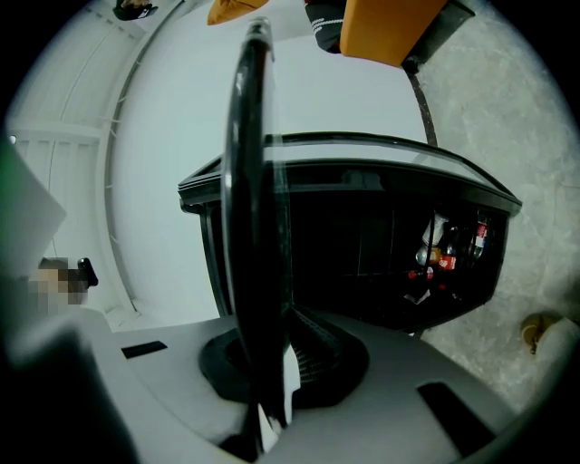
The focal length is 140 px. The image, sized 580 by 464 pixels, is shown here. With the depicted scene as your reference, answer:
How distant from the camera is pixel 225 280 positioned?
11.56 inches

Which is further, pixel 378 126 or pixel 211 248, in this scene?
pixel 378 126

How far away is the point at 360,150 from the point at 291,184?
396 mm

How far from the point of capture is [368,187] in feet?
0.565

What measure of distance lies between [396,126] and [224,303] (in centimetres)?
84.6

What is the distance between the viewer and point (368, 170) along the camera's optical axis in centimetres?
16.3

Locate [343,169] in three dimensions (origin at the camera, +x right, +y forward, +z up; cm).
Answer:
(7.3, 16.9, 8.6)

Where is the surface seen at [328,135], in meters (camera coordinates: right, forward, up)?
(0.133, 0.405, 0.339)

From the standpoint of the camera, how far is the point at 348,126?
0.412 meters

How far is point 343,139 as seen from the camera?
0.398 meters

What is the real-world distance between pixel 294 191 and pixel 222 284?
0.259 m

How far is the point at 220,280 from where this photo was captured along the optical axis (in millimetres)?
285

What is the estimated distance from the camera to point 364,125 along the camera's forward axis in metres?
0.401

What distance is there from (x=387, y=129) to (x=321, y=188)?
0.520 m

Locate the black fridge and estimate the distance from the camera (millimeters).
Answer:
(362, 271), 534 millimeters

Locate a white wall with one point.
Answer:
[172, 109]

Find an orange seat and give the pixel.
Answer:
(385, 26)

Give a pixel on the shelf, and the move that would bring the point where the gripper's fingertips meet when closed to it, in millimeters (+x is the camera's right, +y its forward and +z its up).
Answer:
(353,231), offset (261, 407, 61)

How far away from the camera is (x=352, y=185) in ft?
0.577
